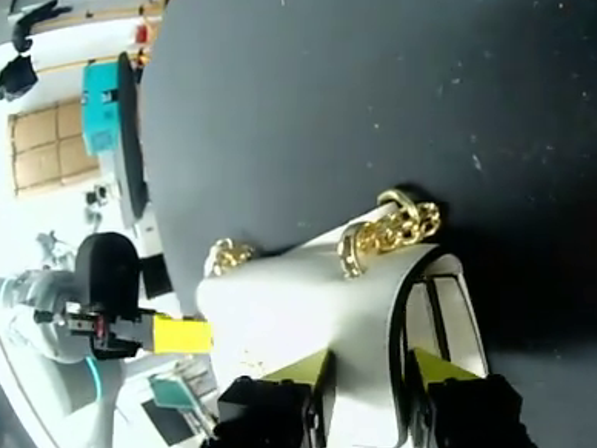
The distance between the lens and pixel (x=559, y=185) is 7.1 cm.
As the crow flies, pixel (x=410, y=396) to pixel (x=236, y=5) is 26.1 cm.
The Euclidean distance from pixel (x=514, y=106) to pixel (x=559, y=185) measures 2.7 cm.
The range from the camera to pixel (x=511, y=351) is 9.3 cm.
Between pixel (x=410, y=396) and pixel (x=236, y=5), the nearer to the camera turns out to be pixel (x=410, y=396).
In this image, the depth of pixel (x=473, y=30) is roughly 8.0 cm.
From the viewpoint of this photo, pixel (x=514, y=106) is 7.7 cm away.
